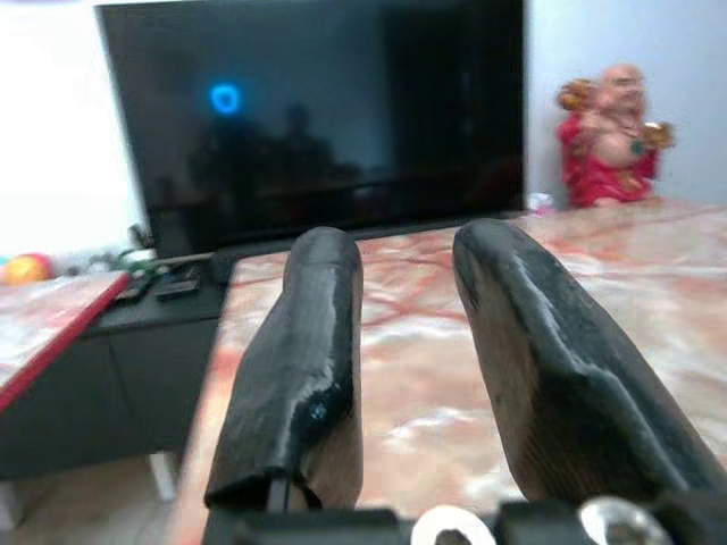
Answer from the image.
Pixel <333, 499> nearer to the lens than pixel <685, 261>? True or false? true
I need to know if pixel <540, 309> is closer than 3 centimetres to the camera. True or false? false
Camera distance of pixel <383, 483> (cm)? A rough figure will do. 28 centimetres
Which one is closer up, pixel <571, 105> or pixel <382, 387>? pixel <382, 387>
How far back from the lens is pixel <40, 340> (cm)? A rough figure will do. 56 centimetres
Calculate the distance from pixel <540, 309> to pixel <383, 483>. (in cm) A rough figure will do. 25 centimetres
